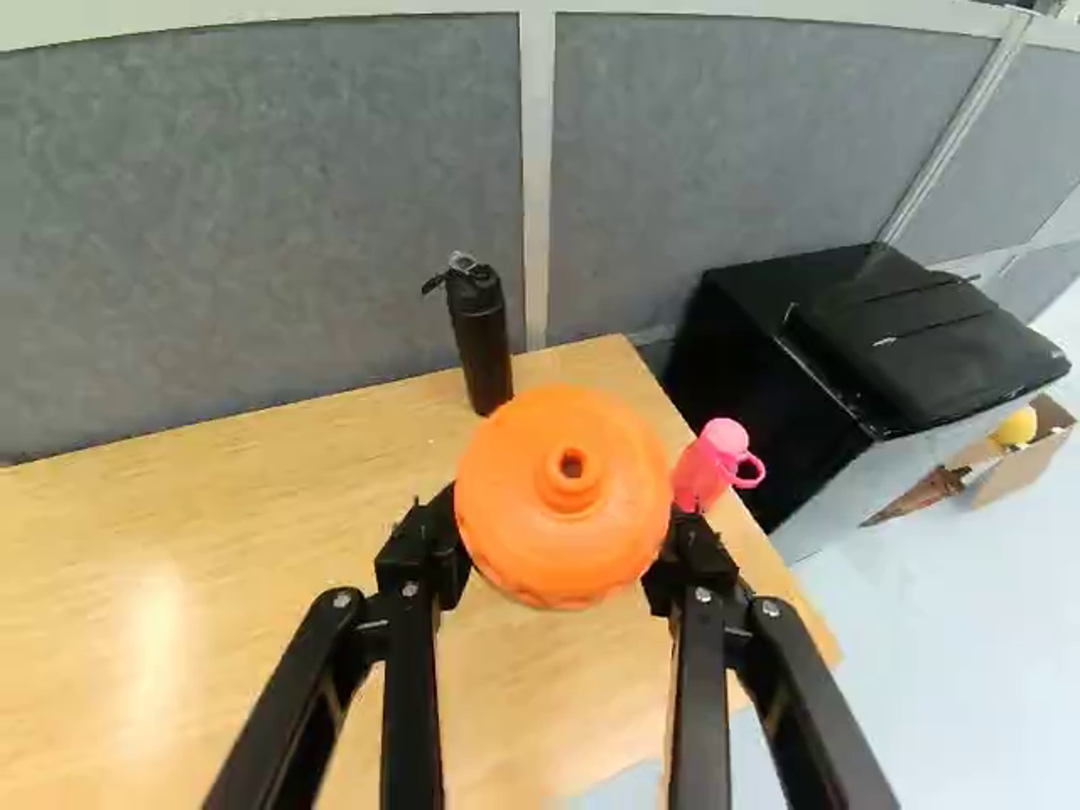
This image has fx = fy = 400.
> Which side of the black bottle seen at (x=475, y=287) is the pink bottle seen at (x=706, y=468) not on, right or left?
Left
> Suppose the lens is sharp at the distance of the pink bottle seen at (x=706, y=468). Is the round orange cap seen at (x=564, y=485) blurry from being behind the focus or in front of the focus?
In front of the focus
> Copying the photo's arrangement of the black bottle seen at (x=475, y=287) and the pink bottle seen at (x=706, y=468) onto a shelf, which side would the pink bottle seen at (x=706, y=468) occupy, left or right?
Right
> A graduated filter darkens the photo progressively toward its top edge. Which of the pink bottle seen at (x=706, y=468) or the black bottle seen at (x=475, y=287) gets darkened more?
The black bottle
